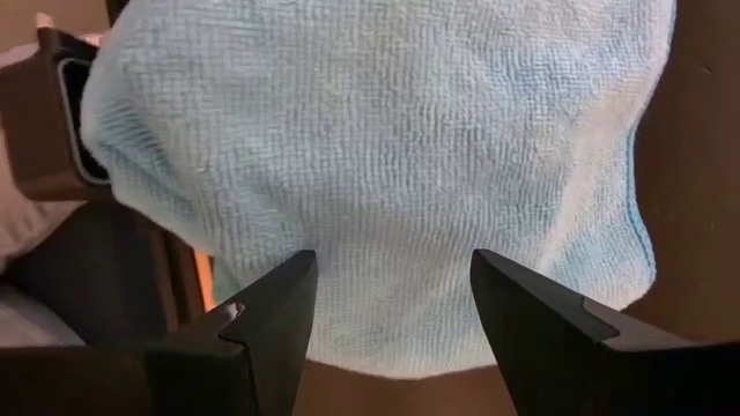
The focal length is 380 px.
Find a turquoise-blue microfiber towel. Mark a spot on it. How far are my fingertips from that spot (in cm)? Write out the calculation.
Where the fingertips would meet: at (405, 271), depth ≈ 10.9 cm
Turquoise-blue microfiber towel: at (389, 133), depth ≈ 9.6 cm
Forward = object depth - fingertip depth = 9.6 - 10.9 = -1.3 cm
Right of the fingertips ≈ -0.5 cm
Down from the fingertips ≈ -3.7 cm
Straight-line distance = √(forward² + right² + down²) = √((-1.3)² + (-0.5)² + (-3.7)²) = 4.0 cm
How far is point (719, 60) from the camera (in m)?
0.14
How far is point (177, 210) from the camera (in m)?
0.10
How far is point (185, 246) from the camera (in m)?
0.17
